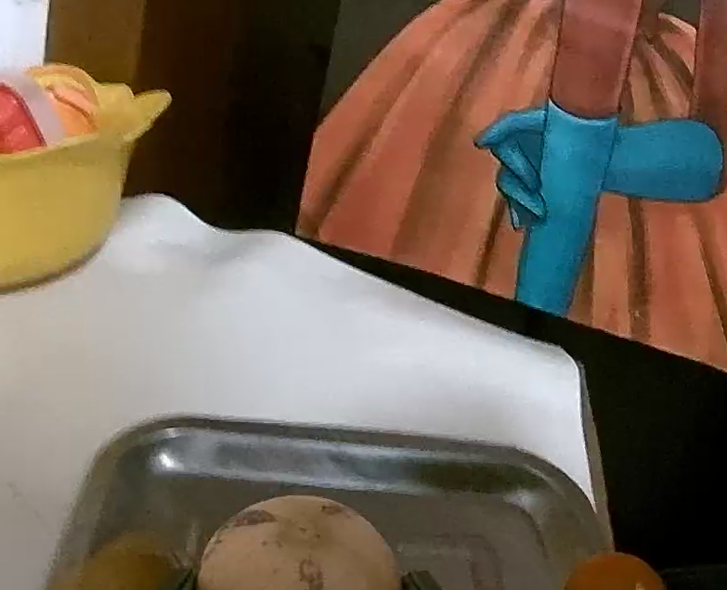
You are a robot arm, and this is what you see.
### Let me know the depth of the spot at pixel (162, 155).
~55.6cm

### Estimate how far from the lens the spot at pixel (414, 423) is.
~34.3cm

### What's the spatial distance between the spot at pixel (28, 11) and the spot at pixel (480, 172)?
~43.8cm

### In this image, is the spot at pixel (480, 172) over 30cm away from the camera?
yep

